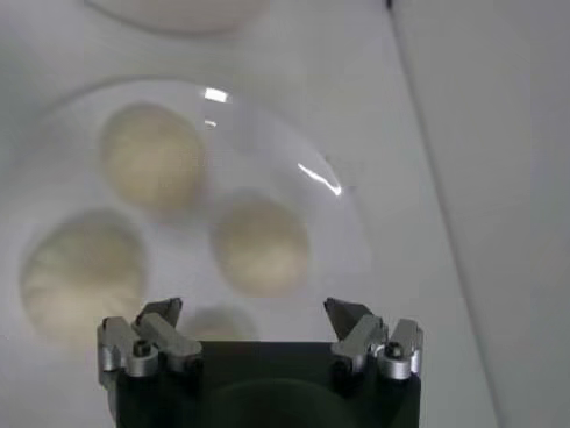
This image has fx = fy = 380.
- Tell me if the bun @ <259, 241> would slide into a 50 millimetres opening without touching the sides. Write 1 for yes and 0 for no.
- 0
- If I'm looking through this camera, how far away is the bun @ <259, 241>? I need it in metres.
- 0.322 metres
